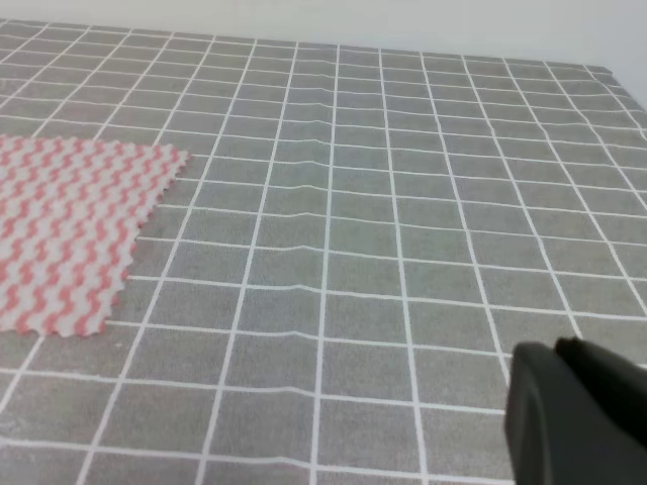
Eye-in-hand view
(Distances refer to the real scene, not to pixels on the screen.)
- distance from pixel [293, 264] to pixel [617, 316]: 0.188 meters.
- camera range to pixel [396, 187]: 0.452 meters.
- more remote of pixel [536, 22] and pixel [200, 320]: Pixel [536, 22].
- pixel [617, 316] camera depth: 0.353 meters.
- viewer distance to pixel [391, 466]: 0.265 meters.
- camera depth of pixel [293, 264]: 0.372 meters.
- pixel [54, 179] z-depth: 0.430 meters.
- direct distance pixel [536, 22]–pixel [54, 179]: 0.532 meters.
